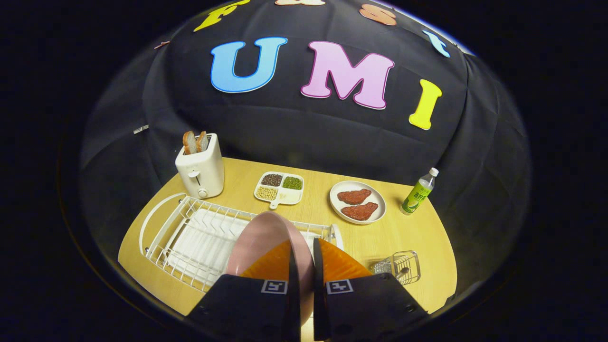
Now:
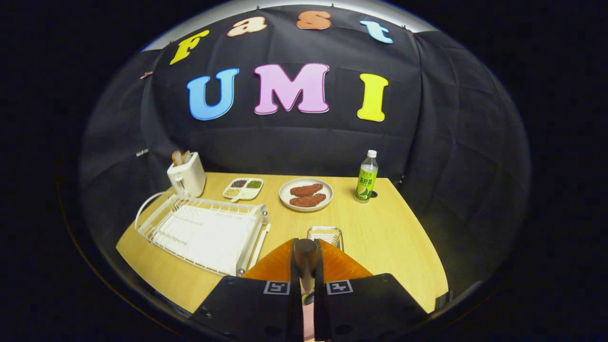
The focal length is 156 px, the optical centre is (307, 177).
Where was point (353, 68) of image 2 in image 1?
[415, 71]
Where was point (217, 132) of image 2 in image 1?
[245, 109]
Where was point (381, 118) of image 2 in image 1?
[427, 126]
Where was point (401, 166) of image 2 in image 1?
hidden
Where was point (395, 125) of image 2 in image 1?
[436, 136]
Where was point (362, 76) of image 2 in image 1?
[421, 81]
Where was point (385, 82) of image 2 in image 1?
[440, 93]
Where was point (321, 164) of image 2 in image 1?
[362, 163]
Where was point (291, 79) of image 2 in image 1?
[353, 64]
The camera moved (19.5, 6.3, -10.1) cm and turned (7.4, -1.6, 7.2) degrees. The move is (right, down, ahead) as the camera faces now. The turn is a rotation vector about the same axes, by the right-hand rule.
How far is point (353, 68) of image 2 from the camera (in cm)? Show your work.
In image 1: (415, 71)
Lens distortion: too large to triangulate
Depth by eye ≈ 54.2 cm
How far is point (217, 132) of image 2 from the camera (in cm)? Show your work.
In image 1: (245, 109)
Lens distortion: too large to triangulate
Depth by eye ≈ 66.1 cm
